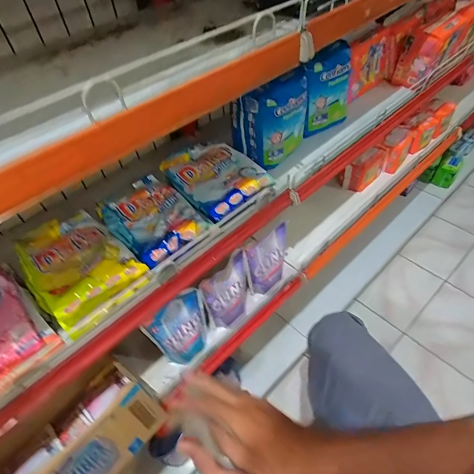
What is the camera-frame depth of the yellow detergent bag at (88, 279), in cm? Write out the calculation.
Edges: (43, 223), (112, 309)
Physical span across the line of sight ≈ 18.4 cm
Span in the image = √((112 - 43)² + (309 - 223)²) = 110 px
Focal length ≈ 340 px
Distance = focal length × physical span / span in the image = 340 × 18.4 / 110 = 56.9 cm
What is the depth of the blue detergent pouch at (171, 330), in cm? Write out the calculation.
Edges: (152, 341), (201, 297)
Physical span across the line of sight ≈ 13.1 cm
Span in the image = √((201 - 152)² + (341 - 297)²) = 66 px
Distance = focal length × physical span / span in the image = 340 × 13.1 / 66 = 67.5 cm
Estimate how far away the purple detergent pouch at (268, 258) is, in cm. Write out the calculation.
Edges: (285, 221), (254, 293)
Physical span across the line of sight ≈ 17.9 cm
Span in the image = √((285 - 254)² + (293 - 221)²) = 78 px
Distance = focal length × physical span / span in the image = 340 × 17.9 / 78 = 78.0 cm
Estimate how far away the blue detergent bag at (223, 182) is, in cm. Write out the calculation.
Edges: (187, 200), (247, 157)
Physical span across the line of sight ≈ 15.1 cm
Span in the image = √((247 - 187)² + (200 - 157)²) = 74 px
Distance = focal length × physical span / span in the image = 340 × 15.1 / 74 = 69.4 cm
